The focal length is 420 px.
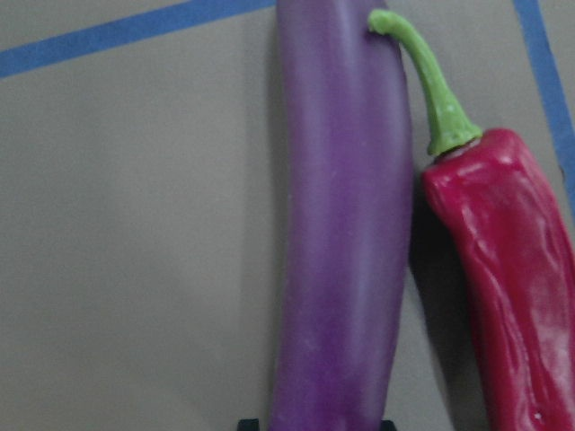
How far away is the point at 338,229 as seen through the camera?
0.444ft

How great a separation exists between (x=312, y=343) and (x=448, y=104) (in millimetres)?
91

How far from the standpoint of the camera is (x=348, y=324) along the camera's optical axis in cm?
13.5

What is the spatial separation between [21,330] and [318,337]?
0.121m

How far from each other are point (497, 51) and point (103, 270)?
182mm

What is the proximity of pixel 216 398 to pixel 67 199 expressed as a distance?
0.100 m

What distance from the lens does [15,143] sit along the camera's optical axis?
0.548 ft

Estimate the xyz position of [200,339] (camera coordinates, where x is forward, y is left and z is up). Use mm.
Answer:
(168, 35, -50)

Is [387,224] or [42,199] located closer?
[387,224]

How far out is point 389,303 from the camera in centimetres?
13.9

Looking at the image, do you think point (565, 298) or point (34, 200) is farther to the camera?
point (34, 200)

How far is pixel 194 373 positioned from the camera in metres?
0.168

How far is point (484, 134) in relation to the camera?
138mm

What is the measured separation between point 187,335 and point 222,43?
0.119m

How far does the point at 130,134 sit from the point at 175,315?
7.5 cm

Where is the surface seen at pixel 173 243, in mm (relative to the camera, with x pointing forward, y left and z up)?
(168, 46, -11)

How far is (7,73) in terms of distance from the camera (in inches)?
6.56

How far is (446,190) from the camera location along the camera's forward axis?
13.5 centimetres

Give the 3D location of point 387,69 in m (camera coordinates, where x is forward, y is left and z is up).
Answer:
(0.138, -0.033, 0.049)

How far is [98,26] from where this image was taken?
0.167 meters

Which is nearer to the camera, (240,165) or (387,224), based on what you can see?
(387,224)
